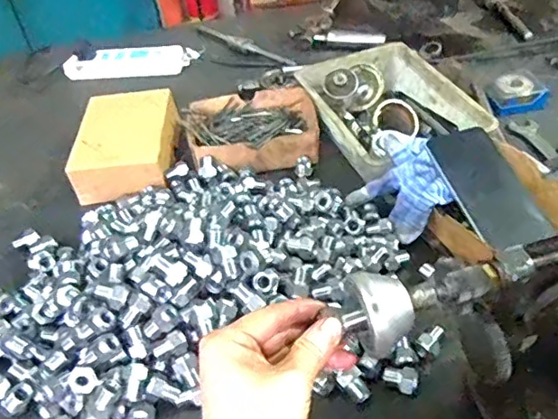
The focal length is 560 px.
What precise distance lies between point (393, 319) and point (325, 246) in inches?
9.17

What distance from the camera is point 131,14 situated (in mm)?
2232

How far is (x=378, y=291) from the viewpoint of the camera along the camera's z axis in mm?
341

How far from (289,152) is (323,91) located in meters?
0.112

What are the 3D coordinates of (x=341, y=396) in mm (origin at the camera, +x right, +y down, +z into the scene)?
(54, 162, 482)

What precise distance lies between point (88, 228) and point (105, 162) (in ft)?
0.295

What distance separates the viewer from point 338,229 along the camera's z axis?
60.9cm

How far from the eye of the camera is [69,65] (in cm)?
96.8

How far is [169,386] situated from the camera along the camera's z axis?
48.1 centimetres

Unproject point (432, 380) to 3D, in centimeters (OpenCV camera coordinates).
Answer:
(13.4, 14.8, 48.2)

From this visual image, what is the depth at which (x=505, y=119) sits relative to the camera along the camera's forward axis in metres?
0.787

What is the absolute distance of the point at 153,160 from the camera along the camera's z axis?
0.690 metres

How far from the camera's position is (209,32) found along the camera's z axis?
105.5 cm

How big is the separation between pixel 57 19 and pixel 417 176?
6.334 feet

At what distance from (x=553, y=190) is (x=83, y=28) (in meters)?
2.007

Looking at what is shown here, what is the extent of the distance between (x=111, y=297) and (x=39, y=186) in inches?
13.66

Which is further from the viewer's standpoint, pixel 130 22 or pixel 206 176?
pixel 130 22

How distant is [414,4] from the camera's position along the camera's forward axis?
1.019 metres

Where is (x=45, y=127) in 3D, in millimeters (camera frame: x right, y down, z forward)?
(-369, -129, 879)

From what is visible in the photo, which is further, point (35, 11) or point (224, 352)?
point (35, 11)

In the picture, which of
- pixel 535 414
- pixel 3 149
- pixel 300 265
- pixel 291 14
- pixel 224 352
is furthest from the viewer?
pixel 291 14

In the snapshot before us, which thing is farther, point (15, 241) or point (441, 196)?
point (15, 241)

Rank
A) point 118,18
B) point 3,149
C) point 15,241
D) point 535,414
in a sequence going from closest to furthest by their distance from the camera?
point 535,414 < point 15,241 < point 3,149 < point 118,18
